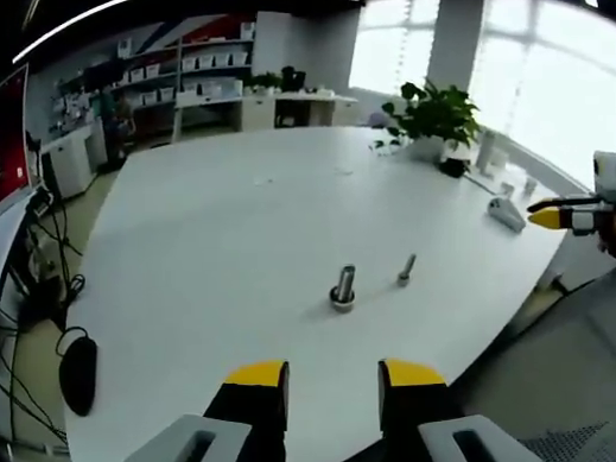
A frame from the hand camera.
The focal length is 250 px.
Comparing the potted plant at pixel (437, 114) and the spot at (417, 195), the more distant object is the potted plant at pixel (437, 114).
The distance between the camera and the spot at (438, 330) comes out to 12 inches.
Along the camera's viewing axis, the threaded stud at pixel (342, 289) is 12 inches out.
